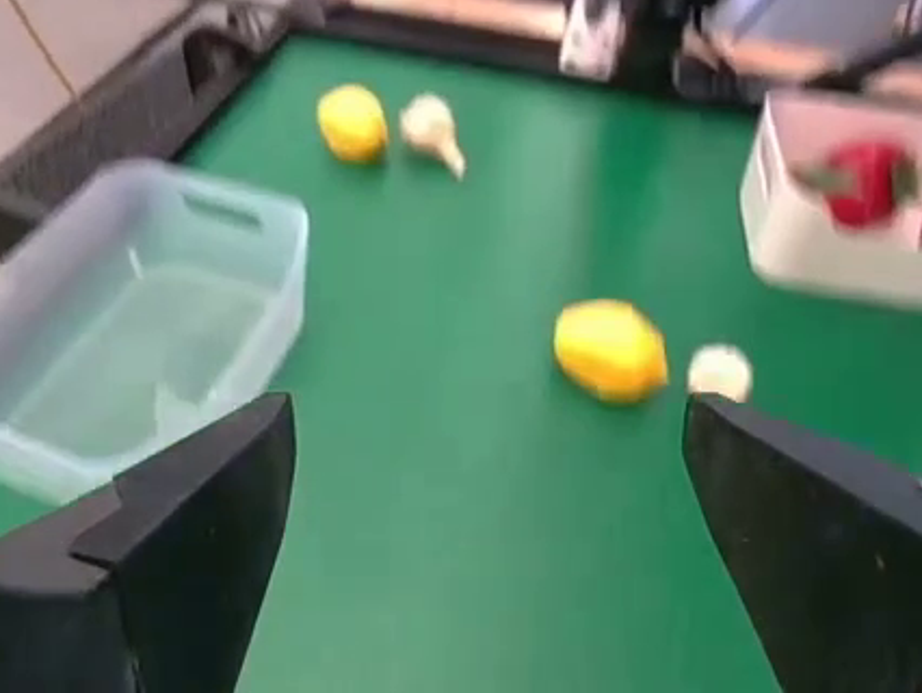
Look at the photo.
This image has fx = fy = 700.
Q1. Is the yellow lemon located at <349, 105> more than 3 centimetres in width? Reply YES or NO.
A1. YES

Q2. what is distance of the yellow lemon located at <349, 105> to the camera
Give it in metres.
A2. 0.586 metres

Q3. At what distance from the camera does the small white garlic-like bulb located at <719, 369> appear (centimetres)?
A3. 42.4 centimetres

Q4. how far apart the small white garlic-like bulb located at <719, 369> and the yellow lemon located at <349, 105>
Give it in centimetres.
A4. 35.9 centimetres

